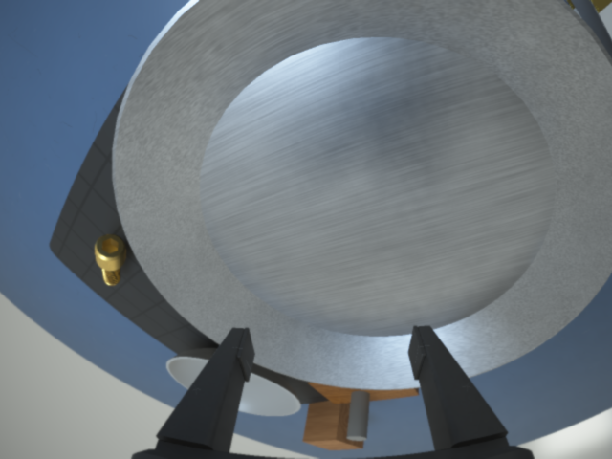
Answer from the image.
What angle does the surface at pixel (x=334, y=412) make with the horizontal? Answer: Approximately 89 degrees
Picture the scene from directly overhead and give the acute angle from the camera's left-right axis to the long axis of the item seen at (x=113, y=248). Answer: Approximately 64 degrees
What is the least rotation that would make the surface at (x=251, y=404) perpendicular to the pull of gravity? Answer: Approximately 51 degrees
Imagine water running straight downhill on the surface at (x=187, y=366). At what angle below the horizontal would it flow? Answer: Approximately 43 degrees
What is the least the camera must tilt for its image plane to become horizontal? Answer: Approximately 41 degrees
